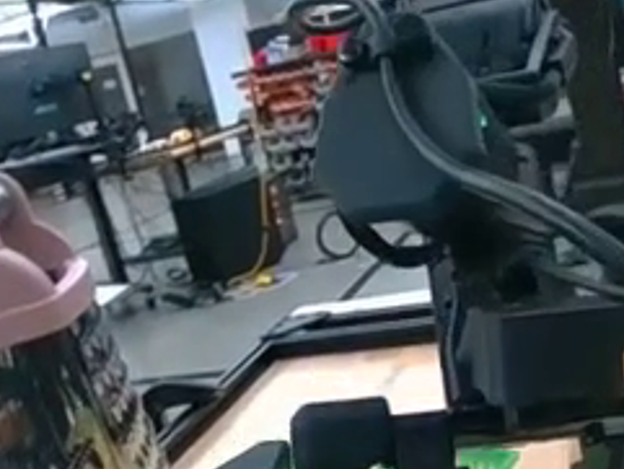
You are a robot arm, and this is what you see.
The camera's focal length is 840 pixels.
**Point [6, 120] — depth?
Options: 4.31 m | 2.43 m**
4.31 m

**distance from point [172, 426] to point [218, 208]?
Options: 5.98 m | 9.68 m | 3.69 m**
3.69 m

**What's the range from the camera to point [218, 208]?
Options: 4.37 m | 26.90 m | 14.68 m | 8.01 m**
4.37 m

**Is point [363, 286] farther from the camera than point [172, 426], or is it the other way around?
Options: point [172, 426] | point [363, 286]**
point [363, 286]

